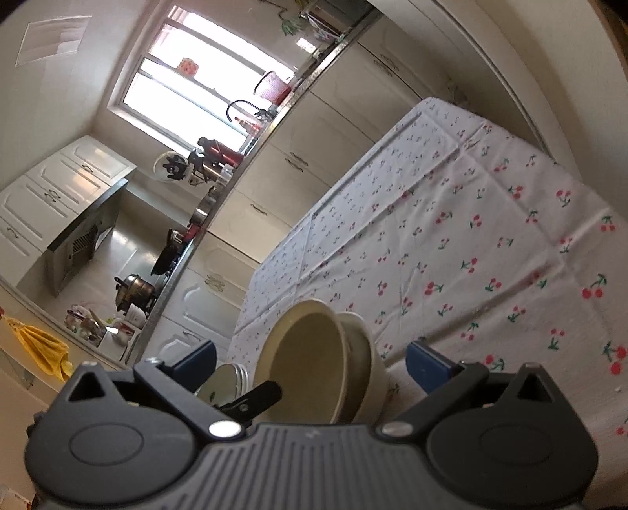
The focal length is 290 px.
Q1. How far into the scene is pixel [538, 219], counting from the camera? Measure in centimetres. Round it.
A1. 14cm

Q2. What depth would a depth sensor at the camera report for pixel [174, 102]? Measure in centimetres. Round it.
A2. 175cm

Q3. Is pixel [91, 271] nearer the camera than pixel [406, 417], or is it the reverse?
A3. pixel [406, 417]

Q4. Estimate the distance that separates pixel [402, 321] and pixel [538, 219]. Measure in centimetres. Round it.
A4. 12cm

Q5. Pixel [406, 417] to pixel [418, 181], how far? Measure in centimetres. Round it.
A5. 27cm

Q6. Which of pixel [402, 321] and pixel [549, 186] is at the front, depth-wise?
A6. pixel [549, 186]

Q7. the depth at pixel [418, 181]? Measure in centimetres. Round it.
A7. 28cm

